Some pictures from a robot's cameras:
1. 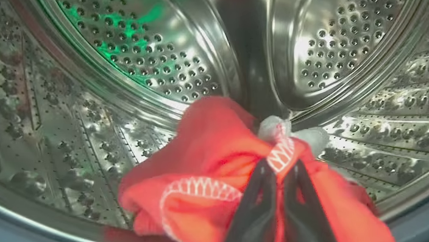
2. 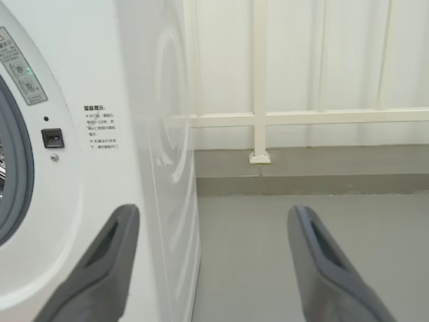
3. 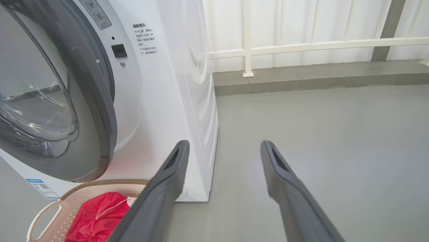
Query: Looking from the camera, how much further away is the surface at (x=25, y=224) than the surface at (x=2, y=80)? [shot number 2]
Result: About 6 centimetres.
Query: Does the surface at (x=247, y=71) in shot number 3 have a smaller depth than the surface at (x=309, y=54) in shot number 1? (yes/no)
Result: No.
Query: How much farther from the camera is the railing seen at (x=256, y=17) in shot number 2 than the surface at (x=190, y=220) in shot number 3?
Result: 65 centimetres.
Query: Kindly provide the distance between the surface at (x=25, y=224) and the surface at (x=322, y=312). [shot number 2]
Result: About 43 centimetres.
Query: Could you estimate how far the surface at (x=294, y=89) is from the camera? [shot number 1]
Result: About 40 centimetres.
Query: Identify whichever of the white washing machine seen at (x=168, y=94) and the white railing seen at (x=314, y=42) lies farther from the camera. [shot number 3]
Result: The white railing.
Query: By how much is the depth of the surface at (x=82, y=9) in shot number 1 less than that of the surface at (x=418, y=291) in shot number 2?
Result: 40 centimetres.
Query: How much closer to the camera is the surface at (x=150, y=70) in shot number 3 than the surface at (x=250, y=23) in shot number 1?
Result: 5 centimetres.
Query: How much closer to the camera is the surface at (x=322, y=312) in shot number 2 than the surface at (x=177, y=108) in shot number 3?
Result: 27 centimetres.
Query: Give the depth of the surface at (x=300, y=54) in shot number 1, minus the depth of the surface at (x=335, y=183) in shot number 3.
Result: -16 centimetres.
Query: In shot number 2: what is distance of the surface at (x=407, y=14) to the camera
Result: About 122 centimetres.
